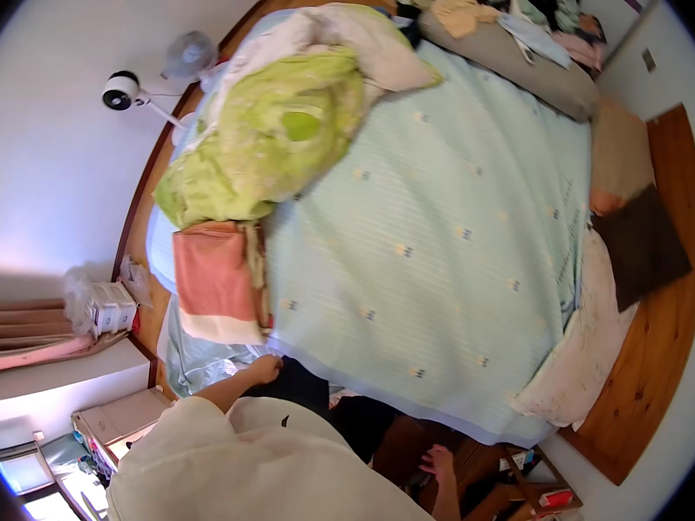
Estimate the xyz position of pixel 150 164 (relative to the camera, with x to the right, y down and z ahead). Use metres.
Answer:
(-1.602, -0.769, 1.625)

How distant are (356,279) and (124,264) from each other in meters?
1.982

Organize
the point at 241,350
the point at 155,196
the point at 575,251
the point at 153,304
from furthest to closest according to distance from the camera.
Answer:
the point at 153,304 > the point at 241,350 > the point at 155,196 > the point at 575,251

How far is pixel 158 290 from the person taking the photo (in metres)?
1.535

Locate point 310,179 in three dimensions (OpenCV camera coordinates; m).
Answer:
(-0.115, -0.248, 0.793)

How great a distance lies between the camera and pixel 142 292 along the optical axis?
5.039ft

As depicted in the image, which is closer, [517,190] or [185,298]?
[517,190]

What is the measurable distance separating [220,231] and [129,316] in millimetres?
1653

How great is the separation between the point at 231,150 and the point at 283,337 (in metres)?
0.601

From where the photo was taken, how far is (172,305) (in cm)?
150.3

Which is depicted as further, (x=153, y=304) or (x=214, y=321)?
(x=153, y=304)

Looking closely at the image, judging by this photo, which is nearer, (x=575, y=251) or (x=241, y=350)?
(x=575, y=251)

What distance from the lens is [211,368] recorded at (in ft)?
4.610

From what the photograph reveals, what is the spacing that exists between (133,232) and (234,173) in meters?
1.847

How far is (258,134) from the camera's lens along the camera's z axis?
0.638 meters

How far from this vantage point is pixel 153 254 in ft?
3.255

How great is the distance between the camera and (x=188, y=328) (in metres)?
0.816

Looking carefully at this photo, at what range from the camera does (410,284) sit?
0.771 m

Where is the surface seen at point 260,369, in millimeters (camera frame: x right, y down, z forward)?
(-203, 257, 568)

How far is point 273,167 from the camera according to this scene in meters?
0.661

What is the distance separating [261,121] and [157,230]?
748mm

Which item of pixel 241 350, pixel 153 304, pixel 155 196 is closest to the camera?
pixel 155 196

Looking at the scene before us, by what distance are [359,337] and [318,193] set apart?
0.461m
